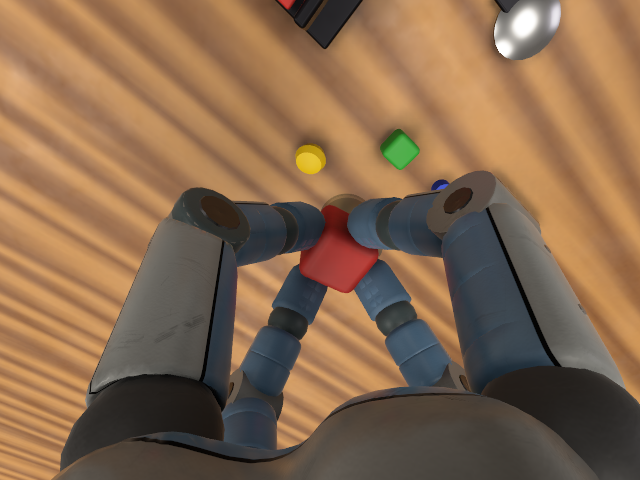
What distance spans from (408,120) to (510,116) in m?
0.097

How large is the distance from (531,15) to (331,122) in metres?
0.182

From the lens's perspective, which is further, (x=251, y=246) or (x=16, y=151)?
(x=16, y=151)

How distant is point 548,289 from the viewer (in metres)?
0.055

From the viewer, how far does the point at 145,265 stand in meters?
0.071

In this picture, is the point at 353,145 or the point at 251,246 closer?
the point at 251,246

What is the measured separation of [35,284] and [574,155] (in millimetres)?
672

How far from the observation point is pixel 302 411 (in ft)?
1.892

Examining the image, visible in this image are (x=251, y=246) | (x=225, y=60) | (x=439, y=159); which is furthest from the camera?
(x=439, y=159)

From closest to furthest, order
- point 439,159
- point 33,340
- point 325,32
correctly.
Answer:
point 325,32 < point 439,159 < point 33,340

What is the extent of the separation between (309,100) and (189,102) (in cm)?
11.6

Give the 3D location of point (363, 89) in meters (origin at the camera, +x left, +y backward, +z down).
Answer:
(-0.041, -0.302, -0.141)

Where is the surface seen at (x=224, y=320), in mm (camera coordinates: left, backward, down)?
(20, -66, 16)

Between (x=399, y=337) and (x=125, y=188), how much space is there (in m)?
0.351

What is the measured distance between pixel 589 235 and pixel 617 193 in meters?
0.053

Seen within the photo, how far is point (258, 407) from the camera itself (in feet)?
0.397

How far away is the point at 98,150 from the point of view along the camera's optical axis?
0.338 meters

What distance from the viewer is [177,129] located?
0.325 m

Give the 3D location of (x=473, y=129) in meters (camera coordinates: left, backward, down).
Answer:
(-0.152, -0.318, -0.109)

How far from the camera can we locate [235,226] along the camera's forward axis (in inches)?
3.51

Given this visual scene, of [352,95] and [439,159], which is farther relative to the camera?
[439,159]

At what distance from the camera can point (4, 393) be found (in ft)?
1.874

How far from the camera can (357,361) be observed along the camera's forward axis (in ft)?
1.649
